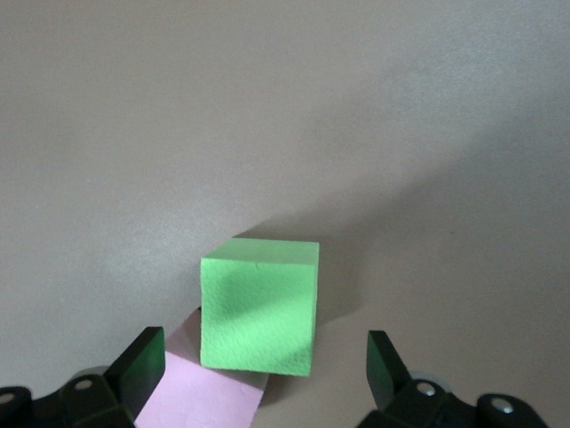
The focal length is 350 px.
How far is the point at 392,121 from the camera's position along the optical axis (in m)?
0.22

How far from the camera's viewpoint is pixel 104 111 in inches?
9.26

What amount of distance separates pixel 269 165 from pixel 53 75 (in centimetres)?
16.2

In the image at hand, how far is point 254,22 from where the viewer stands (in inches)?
8.67

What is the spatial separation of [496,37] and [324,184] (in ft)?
0.45

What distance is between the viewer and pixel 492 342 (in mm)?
230

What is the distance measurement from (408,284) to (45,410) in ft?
0.66

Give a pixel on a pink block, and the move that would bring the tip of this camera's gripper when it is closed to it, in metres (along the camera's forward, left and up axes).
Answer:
(209, 397), offset (0.023, 0.032, -0.036)

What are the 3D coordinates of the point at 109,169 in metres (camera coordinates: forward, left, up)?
(0.239, 0.125, 0.033)

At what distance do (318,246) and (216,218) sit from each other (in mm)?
72

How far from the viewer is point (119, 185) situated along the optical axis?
0.24m

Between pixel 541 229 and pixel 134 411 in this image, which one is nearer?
pixel 134 411

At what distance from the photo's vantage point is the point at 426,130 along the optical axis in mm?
219

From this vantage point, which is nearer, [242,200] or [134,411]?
[134,411]

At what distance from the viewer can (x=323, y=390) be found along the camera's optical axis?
0.24 m

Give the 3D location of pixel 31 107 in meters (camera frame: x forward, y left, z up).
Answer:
(0.239, 0.179, 0.077)

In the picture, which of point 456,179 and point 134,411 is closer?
point 134,411

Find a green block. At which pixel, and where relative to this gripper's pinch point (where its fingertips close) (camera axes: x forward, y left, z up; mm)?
(261,308), offset (14, 3, 16)

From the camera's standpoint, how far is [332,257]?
23.3 cm
